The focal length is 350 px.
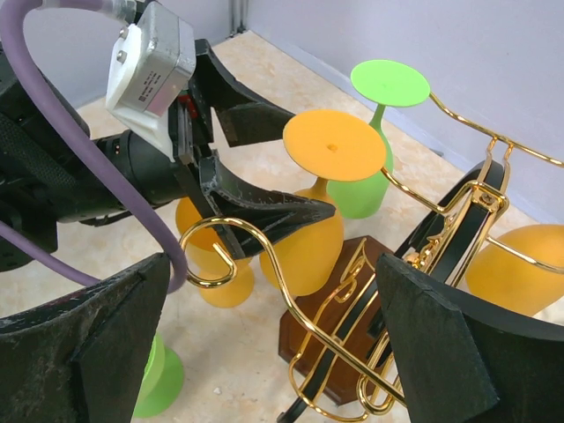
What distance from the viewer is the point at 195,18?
739 mm

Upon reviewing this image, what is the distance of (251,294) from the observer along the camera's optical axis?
1.497 feet

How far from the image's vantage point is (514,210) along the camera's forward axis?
0.585 meters

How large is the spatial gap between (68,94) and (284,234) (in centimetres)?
58.9

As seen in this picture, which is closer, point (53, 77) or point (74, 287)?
point (74, 287)

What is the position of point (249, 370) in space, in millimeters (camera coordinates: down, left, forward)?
(184, 38, 406)

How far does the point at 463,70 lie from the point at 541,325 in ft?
1.952

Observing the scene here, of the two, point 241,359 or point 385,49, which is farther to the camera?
point 385,49

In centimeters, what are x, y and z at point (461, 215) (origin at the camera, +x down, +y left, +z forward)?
(0.1, -10.3, 19.6)

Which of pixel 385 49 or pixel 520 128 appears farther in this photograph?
pixel 385 49

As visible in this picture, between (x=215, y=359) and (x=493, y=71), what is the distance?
0.576 meters

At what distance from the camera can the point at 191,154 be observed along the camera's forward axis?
21.2 cm

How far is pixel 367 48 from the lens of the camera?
0.650 m

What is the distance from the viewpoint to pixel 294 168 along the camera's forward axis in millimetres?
579

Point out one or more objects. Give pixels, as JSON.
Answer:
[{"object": "wine glass rack", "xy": [458, 231]}]

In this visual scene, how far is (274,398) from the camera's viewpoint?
392mm

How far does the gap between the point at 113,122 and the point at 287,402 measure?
51.8cm

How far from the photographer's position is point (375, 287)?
0.442 metres
